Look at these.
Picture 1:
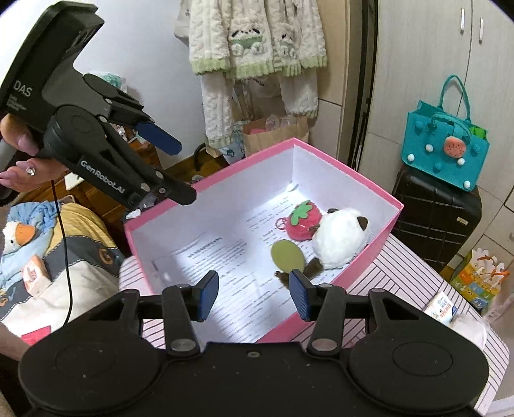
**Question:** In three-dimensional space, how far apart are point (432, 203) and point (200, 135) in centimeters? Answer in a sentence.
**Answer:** I get 140.1 centimetres.

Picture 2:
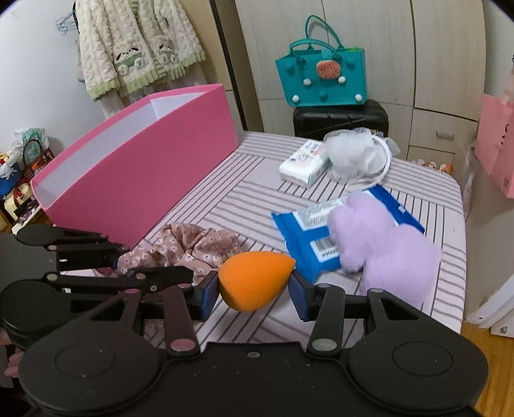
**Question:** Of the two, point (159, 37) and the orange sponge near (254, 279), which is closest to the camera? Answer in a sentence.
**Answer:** The orange sponge near (254, 279) is closer to the camera.

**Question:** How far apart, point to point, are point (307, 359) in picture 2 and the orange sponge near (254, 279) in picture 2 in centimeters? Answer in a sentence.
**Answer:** I get 8.1 centimetres.

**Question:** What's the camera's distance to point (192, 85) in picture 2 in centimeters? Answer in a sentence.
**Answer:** I'd say 107.1 centimetres.

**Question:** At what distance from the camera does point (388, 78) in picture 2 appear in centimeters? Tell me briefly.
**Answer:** 70.7 centimetres or so.

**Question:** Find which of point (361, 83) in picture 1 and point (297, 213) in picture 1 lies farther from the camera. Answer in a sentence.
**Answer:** Point (361, 83) in picture 1 sits farther back.

